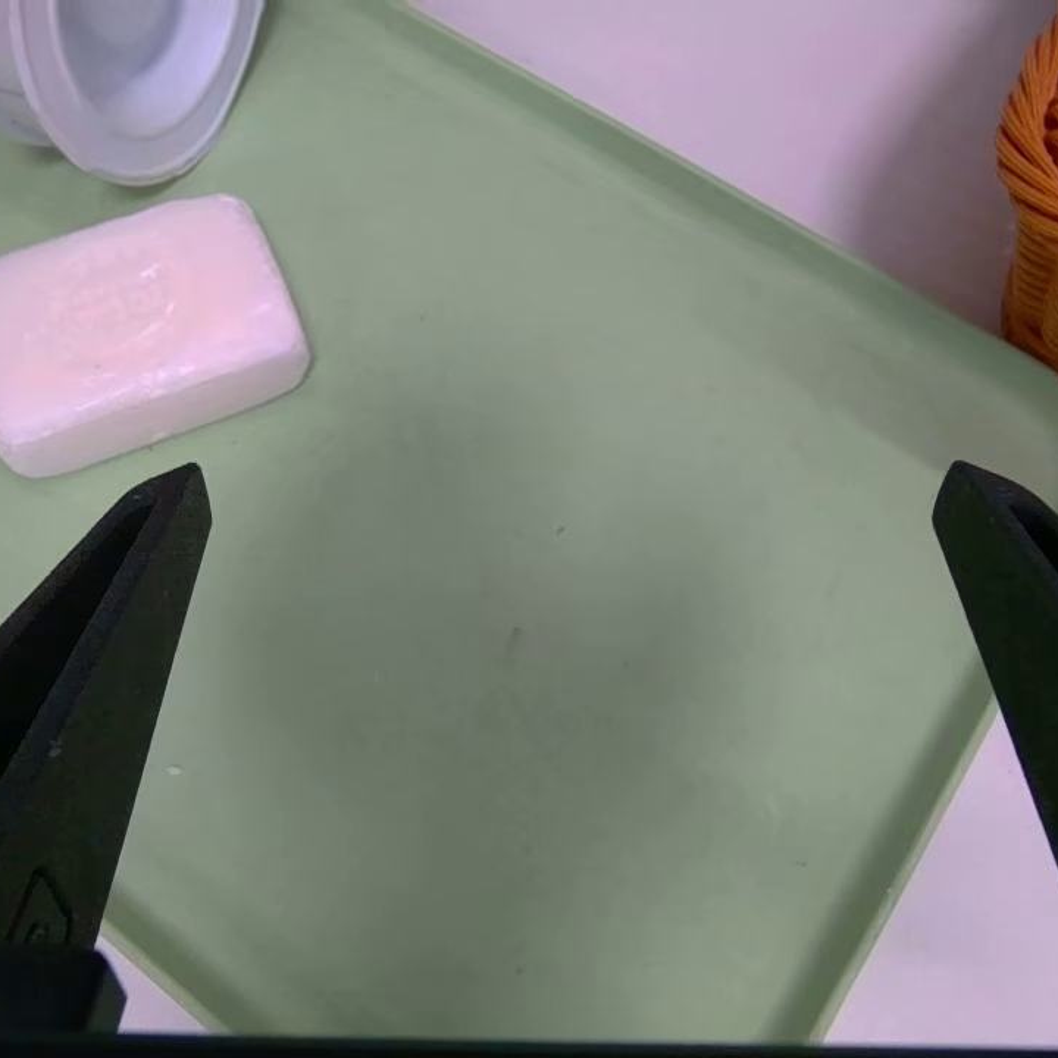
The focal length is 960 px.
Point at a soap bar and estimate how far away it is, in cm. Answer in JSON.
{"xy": [130, 328], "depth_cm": 25.1}
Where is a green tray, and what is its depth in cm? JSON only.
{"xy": [573, 722], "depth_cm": 24.3}
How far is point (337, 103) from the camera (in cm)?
31.9
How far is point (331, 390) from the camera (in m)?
0.278
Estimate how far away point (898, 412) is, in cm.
27.9
